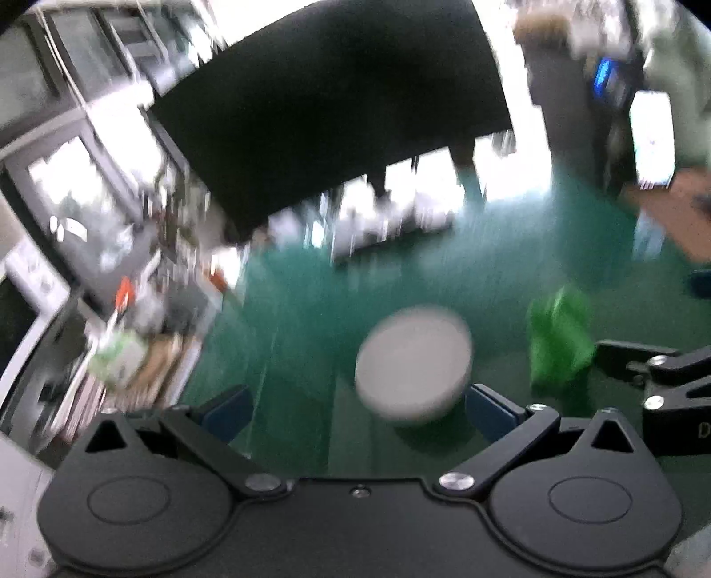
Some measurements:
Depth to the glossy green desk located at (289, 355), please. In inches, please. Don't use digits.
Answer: eighteen inches
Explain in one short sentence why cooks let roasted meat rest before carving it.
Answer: Resting helps the meat hold on to its juices when it is cut.
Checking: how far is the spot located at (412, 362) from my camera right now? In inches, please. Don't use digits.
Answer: twelve inches
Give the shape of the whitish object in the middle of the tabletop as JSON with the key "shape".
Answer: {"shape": "round"}
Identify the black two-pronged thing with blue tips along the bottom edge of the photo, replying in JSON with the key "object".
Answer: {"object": "robot gripper"}
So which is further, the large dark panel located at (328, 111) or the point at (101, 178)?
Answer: the point at (101, 178)
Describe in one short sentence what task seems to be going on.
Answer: A robot gripper seems to be set up to handle small objects on a tabletop.
